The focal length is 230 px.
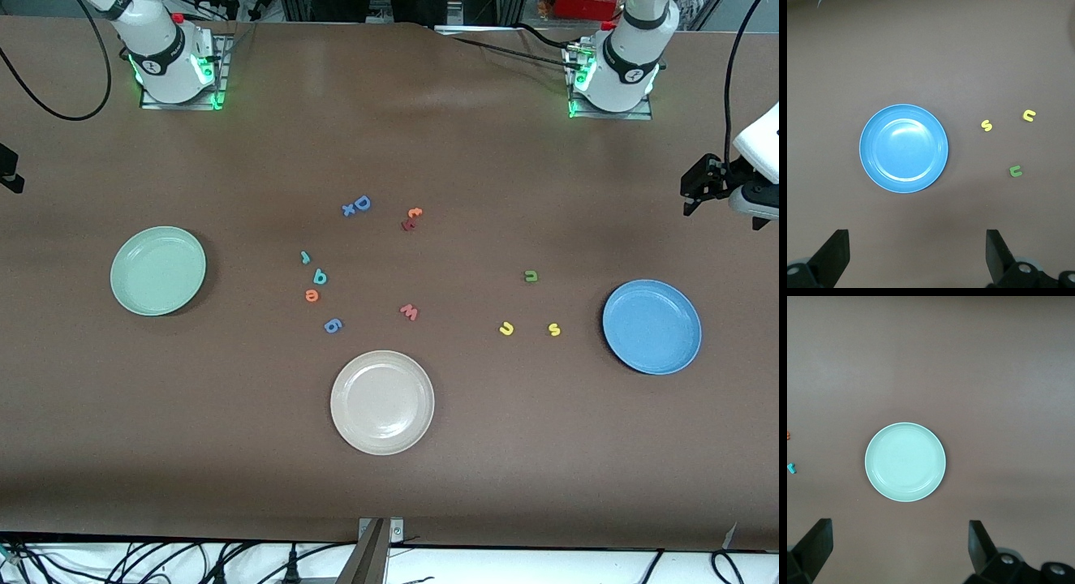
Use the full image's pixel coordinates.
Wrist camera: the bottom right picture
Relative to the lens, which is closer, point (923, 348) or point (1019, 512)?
point (923, 348)

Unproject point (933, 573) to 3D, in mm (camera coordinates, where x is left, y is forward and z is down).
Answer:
(-7, 629, 364)

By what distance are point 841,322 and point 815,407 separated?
21.7 cm

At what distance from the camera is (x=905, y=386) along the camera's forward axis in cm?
57.0

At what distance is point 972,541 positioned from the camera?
0.456 ft

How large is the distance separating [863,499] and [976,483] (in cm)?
29.9

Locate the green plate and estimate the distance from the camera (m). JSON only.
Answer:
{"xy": [905, 461], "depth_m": 0.588}

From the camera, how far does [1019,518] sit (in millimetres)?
614

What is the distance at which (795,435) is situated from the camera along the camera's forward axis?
57.9 cm

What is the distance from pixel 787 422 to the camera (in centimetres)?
57.4

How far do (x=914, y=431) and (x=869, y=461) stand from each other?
0.447 feet

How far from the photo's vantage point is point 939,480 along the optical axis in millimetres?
576

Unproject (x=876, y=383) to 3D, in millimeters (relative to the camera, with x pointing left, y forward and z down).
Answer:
(136, 568, -139)

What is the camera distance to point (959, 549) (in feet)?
2.040

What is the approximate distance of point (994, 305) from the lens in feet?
1.815

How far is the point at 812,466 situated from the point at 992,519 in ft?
1.607

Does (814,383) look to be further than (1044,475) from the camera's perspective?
No
